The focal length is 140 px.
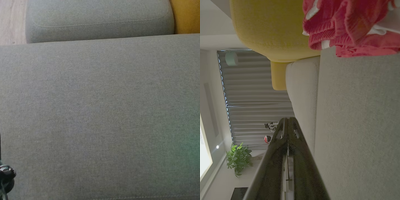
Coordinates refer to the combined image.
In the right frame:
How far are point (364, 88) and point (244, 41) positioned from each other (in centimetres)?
49.5

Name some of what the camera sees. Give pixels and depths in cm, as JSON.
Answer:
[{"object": "leafy plant", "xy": [238, 158], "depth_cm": 329.3}]

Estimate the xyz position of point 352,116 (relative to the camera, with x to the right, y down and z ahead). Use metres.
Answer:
(0.081, 0.026, 0.219)

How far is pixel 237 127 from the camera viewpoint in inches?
158.40

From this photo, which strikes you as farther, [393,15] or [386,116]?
[386,116]

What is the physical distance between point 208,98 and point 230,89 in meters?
0.61

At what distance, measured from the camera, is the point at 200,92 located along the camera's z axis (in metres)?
3.08

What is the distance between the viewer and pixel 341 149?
0.26 m

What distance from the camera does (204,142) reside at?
2.97m

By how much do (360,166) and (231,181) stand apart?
3782 mm

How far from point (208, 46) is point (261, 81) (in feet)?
4.81

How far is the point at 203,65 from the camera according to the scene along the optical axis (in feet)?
10.69

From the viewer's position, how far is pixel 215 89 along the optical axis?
365.4 cm

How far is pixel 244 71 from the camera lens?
12.014ft

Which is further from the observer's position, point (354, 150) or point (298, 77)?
point (298, 77)

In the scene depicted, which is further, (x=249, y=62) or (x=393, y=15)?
(x=249, y=62)

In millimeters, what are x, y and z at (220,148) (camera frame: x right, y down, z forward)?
(-2410, 1461, 3836)

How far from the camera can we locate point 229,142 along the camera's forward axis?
4.06 meters
